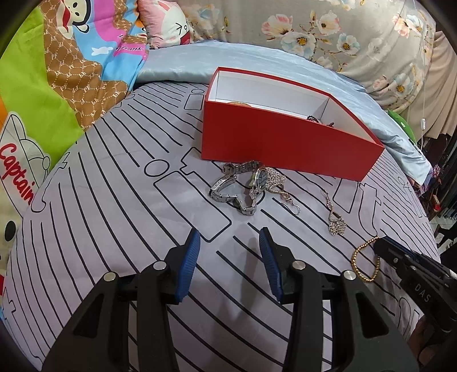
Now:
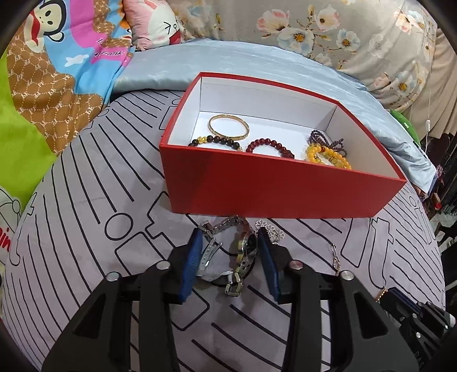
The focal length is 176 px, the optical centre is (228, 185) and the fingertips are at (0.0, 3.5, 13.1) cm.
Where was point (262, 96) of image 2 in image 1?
[268, 88]
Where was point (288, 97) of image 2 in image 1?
[289, 90]
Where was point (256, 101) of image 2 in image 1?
[263, 92]
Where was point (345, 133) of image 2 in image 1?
[336, 119]
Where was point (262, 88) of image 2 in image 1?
[268, 82]
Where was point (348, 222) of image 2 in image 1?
[338, 180]
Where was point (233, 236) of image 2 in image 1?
[249, 177]
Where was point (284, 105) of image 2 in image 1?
[285, 96]
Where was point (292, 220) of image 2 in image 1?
[292, 171]
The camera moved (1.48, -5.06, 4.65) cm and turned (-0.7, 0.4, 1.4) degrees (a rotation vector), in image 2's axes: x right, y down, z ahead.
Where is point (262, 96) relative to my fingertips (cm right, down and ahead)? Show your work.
In image 1: (268, 88)
Lens distortion: too large to triangulate
Depth by eye ≈ 23.2 cm
Right of the camera ≈ 4.9 cm
Down from the camera ≈ -13.2 cm
Offset = (right, down, depth) − fingertips = (4.9, -13.2, 23.2) − (0.0, 3.5, 13.1) = (4.9, -16.7, 10.1) cm
If I closed now, would that point be between the fingertips? no
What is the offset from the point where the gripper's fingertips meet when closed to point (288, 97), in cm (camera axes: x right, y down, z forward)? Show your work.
In image 1: (289, 90)
Lens distortion: too large to triangulate
Depth by eye ≈ 23.1 cm
Right of the camera ≈ 9.0 cm
Down from the camera ≈ -13.3 cm
Offset = (right, down, depth) − fingertips = (9.0, -13.3, 23.1) − (0.0, 3.5, 13.1) = (9.0, -16.8, 10.0) cm
If I closed now, would that point be between the fingertips? no
